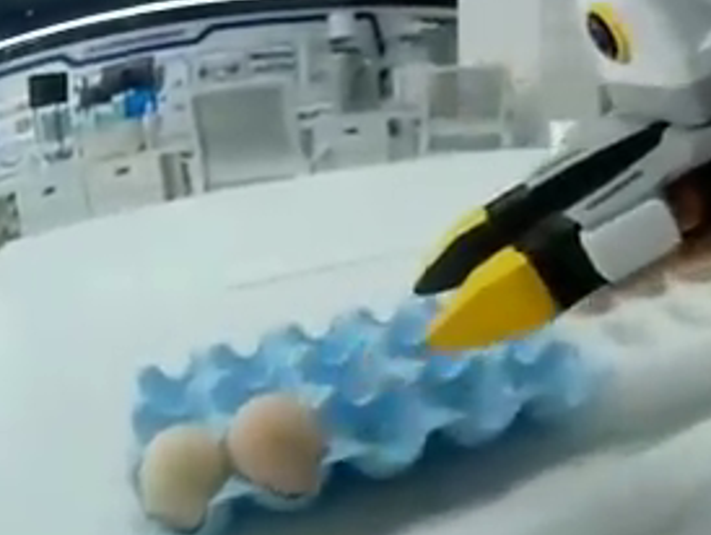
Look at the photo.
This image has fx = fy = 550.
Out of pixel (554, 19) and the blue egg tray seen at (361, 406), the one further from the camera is pixel (554, 19).
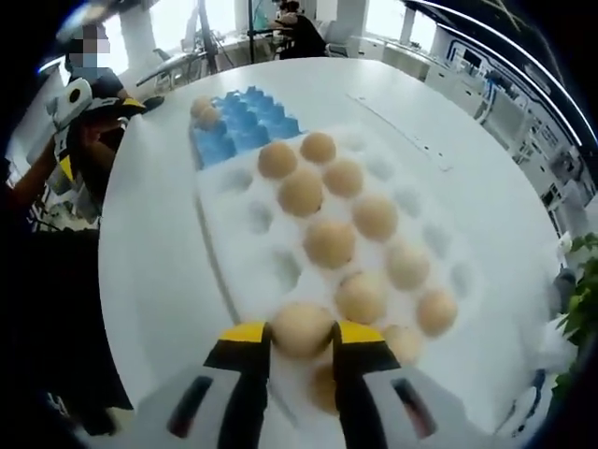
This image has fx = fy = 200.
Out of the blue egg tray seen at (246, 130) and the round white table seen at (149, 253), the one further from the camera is the blue egg tray.
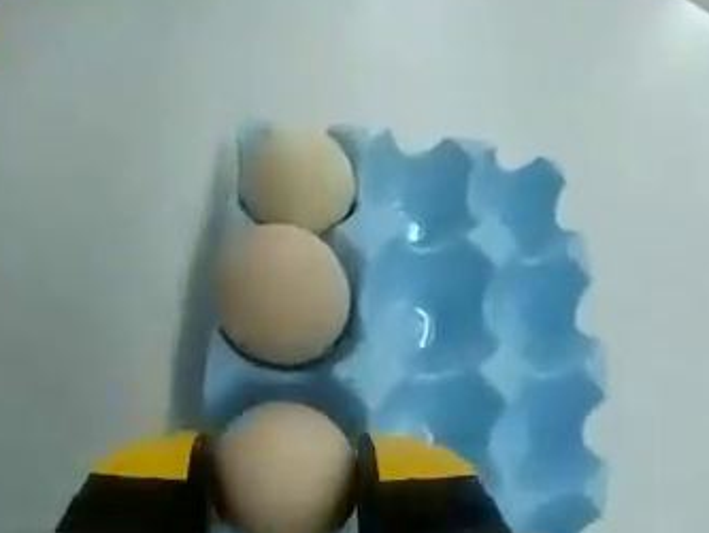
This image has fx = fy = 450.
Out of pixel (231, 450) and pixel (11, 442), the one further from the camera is pixel (11, 442).
